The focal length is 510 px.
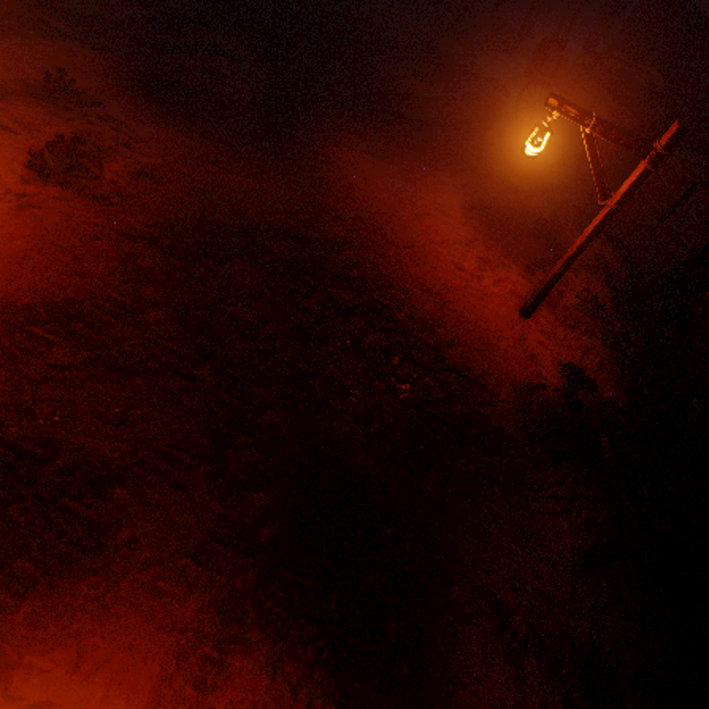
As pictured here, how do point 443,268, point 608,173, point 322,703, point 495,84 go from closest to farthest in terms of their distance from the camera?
point 322,703 → point 443,268 → point 608,173 → point 495,84

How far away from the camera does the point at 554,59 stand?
40.5 feet

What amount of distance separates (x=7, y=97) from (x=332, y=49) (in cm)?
708

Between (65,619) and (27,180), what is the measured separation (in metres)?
5.88

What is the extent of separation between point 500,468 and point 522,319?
311 centimetres

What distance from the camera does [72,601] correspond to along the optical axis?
4.39 metres

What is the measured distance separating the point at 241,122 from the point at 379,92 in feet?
12.7

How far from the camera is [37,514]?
4.76 m

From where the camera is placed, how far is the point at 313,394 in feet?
21.4

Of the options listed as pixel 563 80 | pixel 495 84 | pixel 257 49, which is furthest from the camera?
pixel 495 84

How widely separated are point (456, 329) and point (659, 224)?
18.2 feet

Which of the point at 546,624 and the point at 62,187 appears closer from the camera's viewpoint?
the point at 546,624

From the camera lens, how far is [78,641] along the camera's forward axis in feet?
13.8

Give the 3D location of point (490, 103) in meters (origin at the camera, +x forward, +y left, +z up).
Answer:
(13.54, -3.46, 6.21)

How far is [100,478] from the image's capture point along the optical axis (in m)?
5.14

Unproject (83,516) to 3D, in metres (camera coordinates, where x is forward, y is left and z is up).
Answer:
(4.87, 2.65, -1.60)

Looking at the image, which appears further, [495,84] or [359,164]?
[495,84]

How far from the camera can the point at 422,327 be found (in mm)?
7908

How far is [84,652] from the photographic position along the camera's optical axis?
4.18 m

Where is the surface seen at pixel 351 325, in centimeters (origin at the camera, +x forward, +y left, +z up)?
(747, 4, 37)

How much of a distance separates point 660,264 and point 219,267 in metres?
8.68

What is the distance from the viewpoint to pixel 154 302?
6705 millimetres
